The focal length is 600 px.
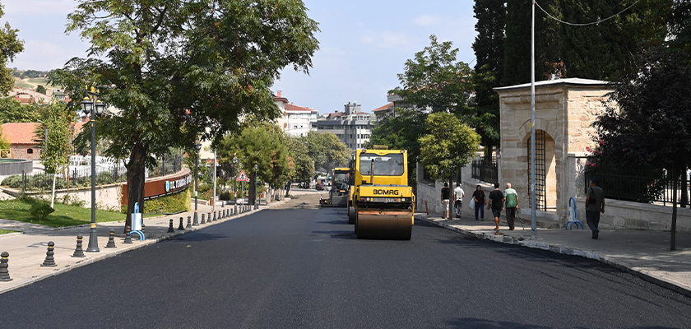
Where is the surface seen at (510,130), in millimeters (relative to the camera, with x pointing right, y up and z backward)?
(7647, 1583, -28016)

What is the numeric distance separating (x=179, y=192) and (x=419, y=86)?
71.7ft

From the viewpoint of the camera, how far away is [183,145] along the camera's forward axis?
23828mm

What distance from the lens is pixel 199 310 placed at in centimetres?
916

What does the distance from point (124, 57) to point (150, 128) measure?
2.74m

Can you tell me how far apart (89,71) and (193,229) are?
10298mm

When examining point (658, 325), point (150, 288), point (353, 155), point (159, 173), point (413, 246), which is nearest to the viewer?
point (658, 325)

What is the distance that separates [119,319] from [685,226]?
1585 centimetres

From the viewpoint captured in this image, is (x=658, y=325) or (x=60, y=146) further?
(x=60, y=146)

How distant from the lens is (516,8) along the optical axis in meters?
34.9

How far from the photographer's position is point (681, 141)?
1428 centimetres

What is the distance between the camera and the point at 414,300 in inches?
388

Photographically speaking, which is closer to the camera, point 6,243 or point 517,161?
point 6,243

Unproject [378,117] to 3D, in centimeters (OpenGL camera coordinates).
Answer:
(277, 394, -5031)

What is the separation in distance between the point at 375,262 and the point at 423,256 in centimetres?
194

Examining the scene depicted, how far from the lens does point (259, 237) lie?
23031 millimetres

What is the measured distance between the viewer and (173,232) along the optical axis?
26.0 metres

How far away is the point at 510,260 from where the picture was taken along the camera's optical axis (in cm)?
1500

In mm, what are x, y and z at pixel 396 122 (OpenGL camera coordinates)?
(3531, 2853, -41500)

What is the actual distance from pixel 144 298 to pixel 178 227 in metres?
21.2

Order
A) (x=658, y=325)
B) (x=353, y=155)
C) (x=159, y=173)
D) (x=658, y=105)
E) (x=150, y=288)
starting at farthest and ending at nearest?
(x=159, y=173) → (x=353, y=155) → (x=658, y=105) → (x=150, y=288) → (x=658, y=325)

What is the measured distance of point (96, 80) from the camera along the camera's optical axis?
68.2ft

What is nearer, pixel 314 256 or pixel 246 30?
pixel 314 256
